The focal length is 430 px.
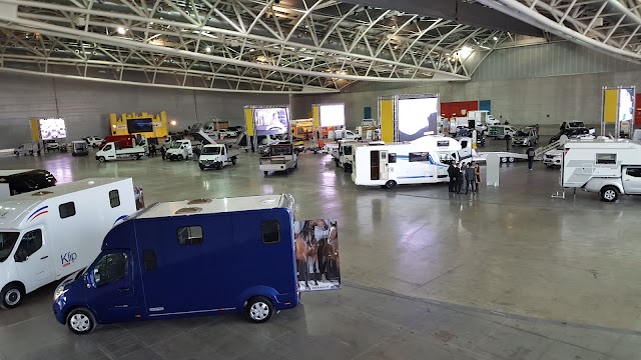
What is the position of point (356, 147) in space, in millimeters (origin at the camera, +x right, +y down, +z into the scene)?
(1685, -1543, 20484)

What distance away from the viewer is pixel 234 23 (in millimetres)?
29578

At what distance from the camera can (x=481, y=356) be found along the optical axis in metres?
6.32

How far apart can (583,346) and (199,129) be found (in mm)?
34345

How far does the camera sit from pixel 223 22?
1145 inches

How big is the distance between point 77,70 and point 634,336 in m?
57.5

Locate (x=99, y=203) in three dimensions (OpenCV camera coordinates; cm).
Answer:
(-551, 59, 1078)

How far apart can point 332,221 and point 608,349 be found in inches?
187

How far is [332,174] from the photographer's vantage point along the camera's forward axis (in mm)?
25531

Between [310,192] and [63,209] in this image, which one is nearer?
[63,209]

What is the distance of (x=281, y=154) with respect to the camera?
27391 millimetres

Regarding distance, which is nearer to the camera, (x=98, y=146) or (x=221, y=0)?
(x=221, y=0)

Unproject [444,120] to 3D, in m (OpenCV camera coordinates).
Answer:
(12.31, -5.93, 43.03)

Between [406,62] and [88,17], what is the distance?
2996 cm

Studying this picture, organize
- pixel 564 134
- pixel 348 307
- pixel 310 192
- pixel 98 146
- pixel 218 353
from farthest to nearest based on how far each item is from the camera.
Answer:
pixel 98 146 > pixel 564 134 > pixel 310 192 > pixel 348 307 > pixel 218 353

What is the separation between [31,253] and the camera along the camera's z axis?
907 cm

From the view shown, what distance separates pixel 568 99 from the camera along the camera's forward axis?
1726 inches

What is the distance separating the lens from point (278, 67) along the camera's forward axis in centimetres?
4278

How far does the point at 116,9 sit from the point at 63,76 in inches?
1086

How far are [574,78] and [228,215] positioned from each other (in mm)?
46135

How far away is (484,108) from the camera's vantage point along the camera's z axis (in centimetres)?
5072

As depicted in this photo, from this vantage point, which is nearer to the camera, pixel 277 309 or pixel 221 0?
pixel 277 309

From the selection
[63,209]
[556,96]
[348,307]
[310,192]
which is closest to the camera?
[348,307]
